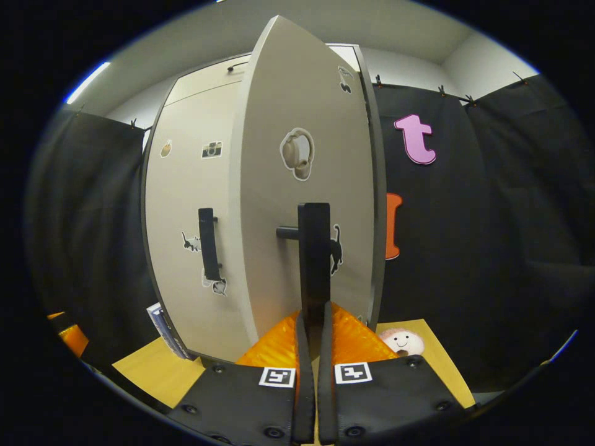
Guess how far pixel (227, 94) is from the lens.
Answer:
7 in
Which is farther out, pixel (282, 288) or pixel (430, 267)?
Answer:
pixel (430, 267)
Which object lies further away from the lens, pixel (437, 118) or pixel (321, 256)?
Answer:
pixel (437, 118)
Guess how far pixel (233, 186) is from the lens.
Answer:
4 in
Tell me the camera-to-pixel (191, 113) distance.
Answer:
7 in
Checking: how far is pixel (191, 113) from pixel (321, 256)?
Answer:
10 in
